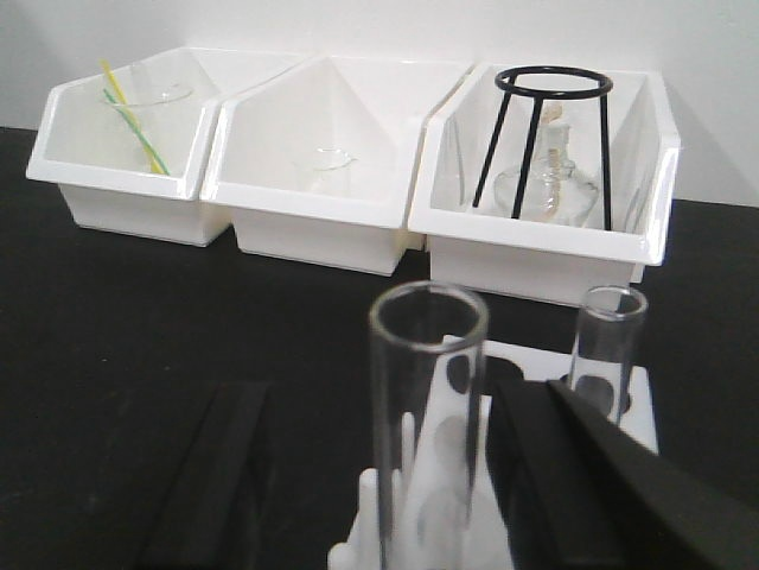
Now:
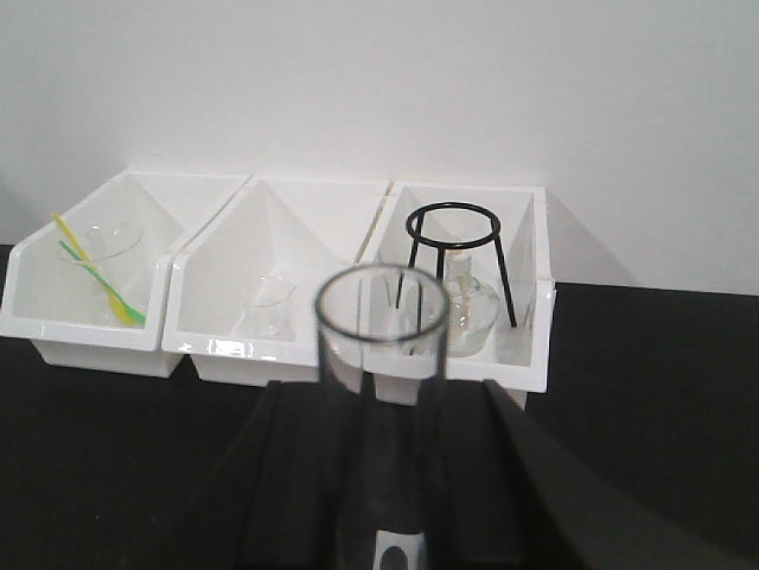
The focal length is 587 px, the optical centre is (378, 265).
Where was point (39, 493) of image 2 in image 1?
[46, 334]
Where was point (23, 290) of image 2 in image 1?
[57, 133]
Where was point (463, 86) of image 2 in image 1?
out of view
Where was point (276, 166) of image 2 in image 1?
[345, 43]
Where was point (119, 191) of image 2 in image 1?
[172, 61]
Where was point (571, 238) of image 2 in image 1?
[684, 140]
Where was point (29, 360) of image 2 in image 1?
[59, 221]
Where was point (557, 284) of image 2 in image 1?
hidden
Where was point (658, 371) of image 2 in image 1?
out of view
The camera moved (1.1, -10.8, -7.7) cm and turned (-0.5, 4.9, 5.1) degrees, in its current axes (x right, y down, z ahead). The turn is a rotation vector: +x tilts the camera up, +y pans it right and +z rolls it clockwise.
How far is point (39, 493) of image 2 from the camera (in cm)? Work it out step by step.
Match in image 1: (46, 334)
Lens distortion: small
Without the rotation = (46, 334) rotated by (0.5, -4.9, -5.1) degrees = (-15, 365)
Disparity in y = 365 − 493 = -128 px
Pixels from centre = 365 − 265 = 100 px
Depth = (focal length × move down − pixels from centre × move ahead) / disparity = (587 × (-10.8) − 100 × (-7.7)) / (-128) = (-6339.6 − (-770)) / (-128) = -5569.6 / (-128) = 43.5 cm
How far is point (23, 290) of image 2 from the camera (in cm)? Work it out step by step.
Match in image 1: (57, 133)
Lens distortion: small
Without the rotation = (57, 133) rotated by (0.5, -4.9, -5.1) degrees = (-24, 153)
Disparity in y = 153 − 290 = -137 px
Pixels from centre = 153 − 265 = -112 px
Depth = (focal length × move down − pixels from centre × move ahead) / disparity = (587 × (-10.8) − (-112) × (-7.7)) / (-137) = (-6339.6 − 862.4) / (-137) = -7202 / (-137) = 52.6 cm
